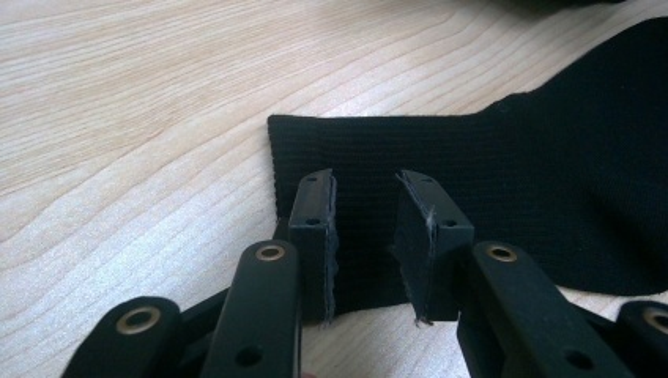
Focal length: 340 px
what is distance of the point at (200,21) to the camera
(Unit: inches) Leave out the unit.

6.4

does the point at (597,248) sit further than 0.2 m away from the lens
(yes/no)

no

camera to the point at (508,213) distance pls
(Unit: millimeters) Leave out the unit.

122

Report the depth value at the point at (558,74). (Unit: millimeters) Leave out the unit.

175

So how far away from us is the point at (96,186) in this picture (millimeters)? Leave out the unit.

120

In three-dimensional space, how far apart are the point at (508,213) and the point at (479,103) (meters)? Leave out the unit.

0.063

